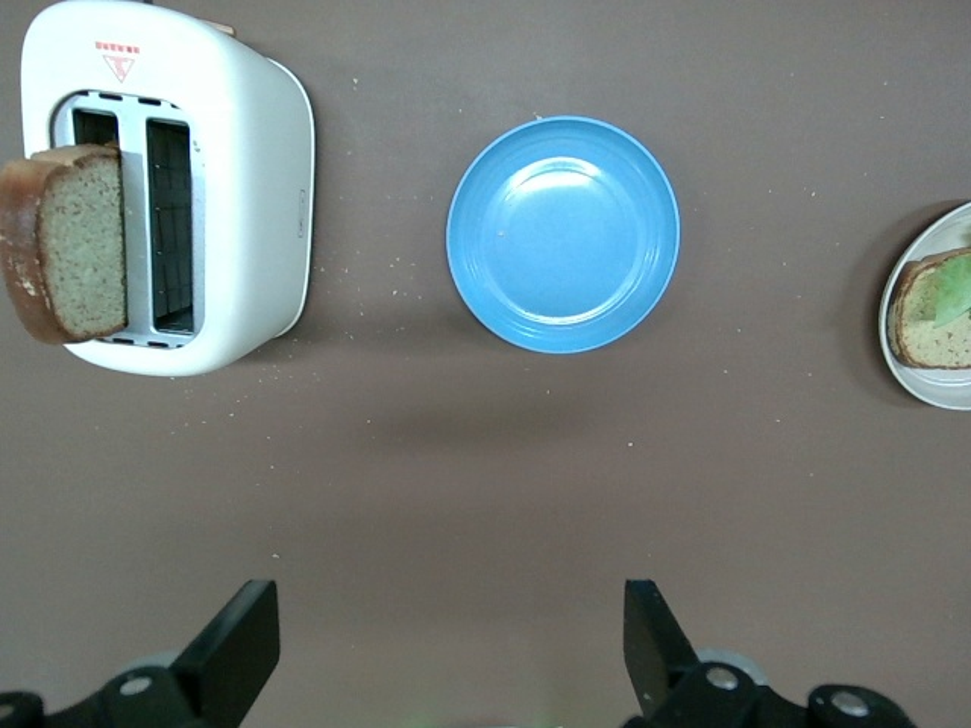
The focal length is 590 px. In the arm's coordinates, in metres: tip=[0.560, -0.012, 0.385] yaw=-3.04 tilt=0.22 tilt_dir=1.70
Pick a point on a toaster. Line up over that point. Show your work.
Toaster: pixel (207, 120)
Going straight down, the gripper lands at: (474, 313)
Gap right in the image ≈ -0.151 m
Gap up in the image ≈ 0.149 m
Image right, in the arm's axes = (cos(yaw), sin(yaw)) = (cos(-3.04), sin(-3.04)) = (-0.995, -0.101)
Image up, in the arm's axes = (-sin(yaw), cos(yaw)) = (0.101, -0.995)
Move = gap right · image right + gap up · image up = -0.151 · (-0.995, -0.101) + 0.149 · (0.101, -0.995) = (0.165, -0.133) m
Goal = tip + move = (0.560, -0.012) + (0.165, -0.133) = (0.725, -0.145) m
Length of the move = √(0.165² + (-0.133)²) = 0.212 m
Lined up before the move (within 0.02 m)? 0.212 ≥ 0.02, so no
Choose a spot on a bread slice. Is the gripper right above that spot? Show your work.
Bread slice: pixel (62, 226)
Going straight down, the gripper lands at: (474, 313)
Gap right in the image ≈ -0.210 m
Gap up in the image ≈ 0.094 m
Image right, in the arm's axes = (cos(yaw), sin(yaw)) = (cos(-3.04), sin(-3.04)) = (-0.995, -0.101)
Image up, in the arm's axes = (-sin(yaw), cos(yaw)) = (0.101, -0.995)
Move = gap right · image right + gap up · image up = -0.210 · (-0.995, -0.101) + 0.094 · (0.101, -0.995) = (0.218, -0.072) m
Goal = tip + move = (0.560, -0.012) + (0.218, -0.072) = (0.778, -0.084) m
Length of the move = √(0.218² + (-0.072)²) = 0.230 m
Lined up (within 0.02 m)? 0.230 ≥ 0.02, so no
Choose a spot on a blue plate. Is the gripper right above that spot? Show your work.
Blue plate: pixel (565, 226)
Going straight down, the gripper lands at: (474, 313)
Gap right in the image ≈ 0.081 m
Gap up in the image ≈ 0.071 m
Image right, in the arm's axes = (cos(yaw), sin(yaw)) = (cos(-3.04), sin(-3.04)) = (-0.995, -0.101)
Image up, in the arm's axes = (-sin(yaw), cos(yaw)) = (0.101, -0.995)
Move = gap right · image right + gap up · image up = 0.081 · (-0.995, -0.101) + 0.071 · (0.101, -0.995) = (-0.073, -0.079) m
Goal = tip + move = (0.560, -0.012) + (-0.073, -0.079) = (0.487, -0.091) m
Length of the move = √((-0.073)² + (-0.079)²) = 0.108 m
Lined up (within 0.02 m)? 0.108 ≥ 0.02, so no
